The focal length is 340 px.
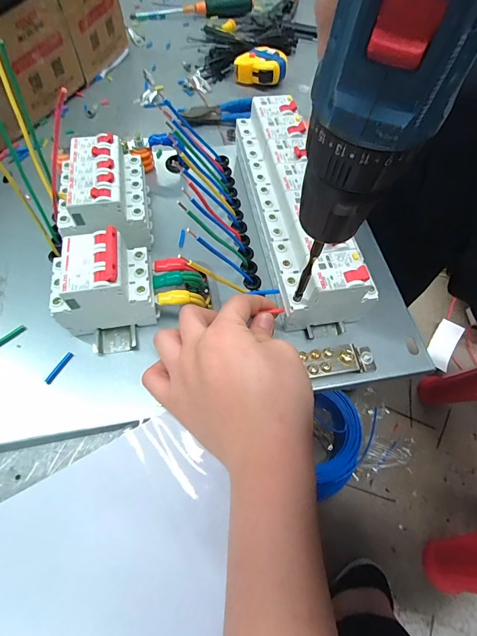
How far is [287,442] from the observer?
0.624ft

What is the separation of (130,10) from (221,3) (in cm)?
17.3

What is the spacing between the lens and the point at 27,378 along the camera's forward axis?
0.289 metres

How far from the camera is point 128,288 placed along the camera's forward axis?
10.93 inches

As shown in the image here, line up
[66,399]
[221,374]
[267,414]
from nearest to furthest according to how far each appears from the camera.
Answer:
[267,414], [221,374], [66,399]

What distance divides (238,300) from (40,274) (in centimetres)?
20.7

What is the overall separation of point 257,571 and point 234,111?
534 mm

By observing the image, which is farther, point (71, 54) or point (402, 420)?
point (402, 420)

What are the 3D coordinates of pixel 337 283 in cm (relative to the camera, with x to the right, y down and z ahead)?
(7.6, -2.7, 26.3)

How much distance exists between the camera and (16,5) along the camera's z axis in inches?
15.09

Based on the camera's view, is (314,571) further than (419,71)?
Yes

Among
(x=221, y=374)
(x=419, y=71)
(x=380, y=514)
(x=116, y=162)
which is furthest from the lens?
(x=380, y=514)

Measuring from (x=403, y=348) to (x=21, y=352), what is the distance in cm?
34.0

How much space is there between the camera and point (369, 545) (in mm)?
618

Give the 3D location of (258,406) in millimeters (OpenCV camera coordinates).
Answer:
(11, 51, 199)

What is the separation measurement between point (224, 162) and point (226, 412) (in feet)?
1.064

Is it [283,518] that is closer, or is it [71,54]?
[283,518]

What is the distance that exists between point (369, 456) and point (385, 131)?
693 millimetres

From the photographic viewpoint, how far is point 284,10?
0.671 metres

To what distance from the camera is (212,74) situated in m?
0.542

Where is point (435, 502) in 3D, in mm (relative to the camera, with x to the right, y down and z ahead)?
(377, 354, 658)

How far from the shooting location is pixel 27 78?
0.432 metres

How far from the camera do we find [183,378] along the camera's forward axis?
0.245m
